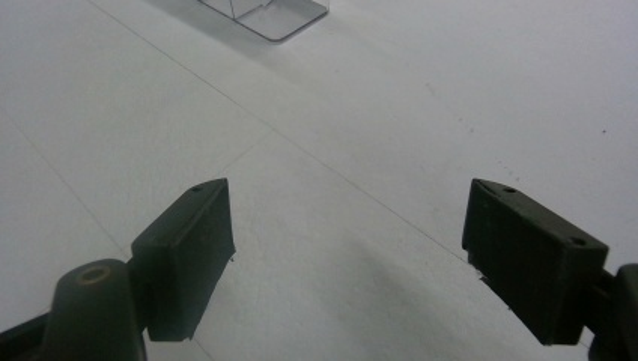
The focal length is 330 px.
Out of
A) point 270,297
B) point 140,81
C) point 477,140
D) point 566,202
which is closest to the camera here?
point 270,297

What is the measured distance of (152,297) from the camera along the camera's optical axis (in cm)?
6.5

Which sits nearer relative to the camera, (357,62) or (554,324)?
(554,324)

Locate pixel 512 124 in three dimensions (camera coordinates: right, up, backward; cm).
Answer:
(10.8, 3.1, -18.2)

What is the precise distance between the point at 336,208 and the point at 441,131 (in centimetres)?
7.6

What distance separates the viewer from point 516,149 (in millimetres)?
172

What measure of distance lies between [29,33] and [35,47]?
0.063 ft

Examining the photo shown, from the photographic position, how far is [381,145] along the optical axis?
174 millimetres

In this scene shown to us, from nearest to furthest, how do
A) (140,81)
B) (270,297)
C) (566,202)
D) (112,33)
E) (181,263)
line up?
(181,263) → (270,297) → (566,202) → (140,81) → (112,33)

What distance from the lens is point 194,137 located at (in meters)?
0.177

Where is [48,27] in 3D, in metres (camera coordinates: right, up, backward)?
(-0.194, 0.110, -0.234)

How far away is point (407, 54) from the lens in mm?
215

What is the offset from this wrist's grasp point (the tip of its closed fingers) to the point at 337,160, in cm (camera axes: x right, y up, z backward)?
(0.1, 1.7, -5.6)

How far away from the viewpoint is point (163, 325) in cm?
6.7

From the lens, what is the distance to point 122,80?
203mm

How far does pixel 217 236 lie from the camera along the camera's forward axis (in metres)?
0.086

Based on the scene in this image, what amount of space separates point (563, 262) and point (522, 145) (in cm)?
13.1

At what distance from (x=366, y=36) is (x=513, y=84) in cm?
10.0

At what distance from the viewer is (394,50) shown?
0.715ft

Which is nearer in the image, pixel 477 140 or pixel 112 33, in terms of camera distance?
pixel 477 140

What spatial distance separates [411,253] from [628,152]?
0.441 ft

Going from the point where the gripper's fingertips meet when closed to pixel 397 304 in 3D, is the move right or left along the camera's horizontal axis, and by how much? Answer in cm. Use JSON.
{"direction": "right", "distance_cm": 2.3}

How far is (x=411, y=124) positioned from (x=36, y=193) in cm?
19.4

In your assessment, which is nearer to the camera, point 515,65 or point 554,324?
point 554,324

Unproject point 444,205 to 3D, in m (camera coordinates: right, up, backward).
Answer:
(0.059, -0.012, -0.153)

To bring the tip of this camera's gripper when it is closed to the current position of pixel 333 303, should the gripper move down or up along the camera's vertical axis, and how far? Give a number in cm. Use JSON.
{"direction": "down", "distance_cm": 4.2}

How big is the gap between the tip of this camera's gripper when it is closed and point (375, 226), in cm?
4.2
